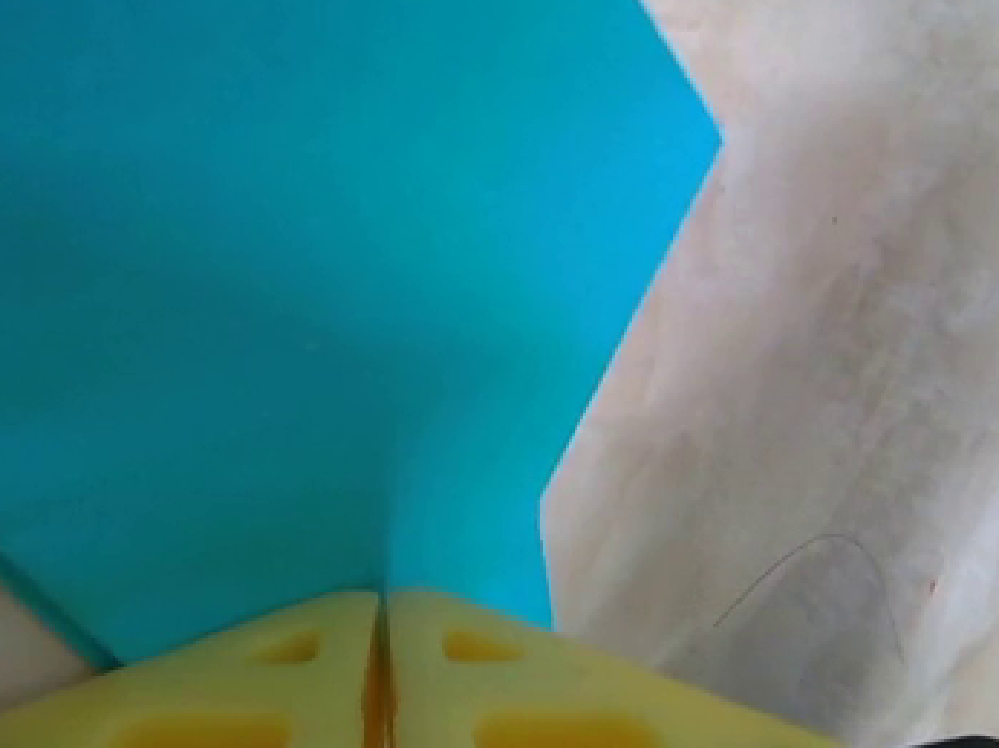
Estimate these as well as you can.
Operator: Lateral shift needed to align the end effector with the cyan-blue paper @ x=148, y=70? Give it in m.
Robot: 0.014 m left
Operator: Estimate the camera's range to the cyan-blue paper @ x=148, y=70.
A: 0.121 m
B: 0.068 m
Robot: B
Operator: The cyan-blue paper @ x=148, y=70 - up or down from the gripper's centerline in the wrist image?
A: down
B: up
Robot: B
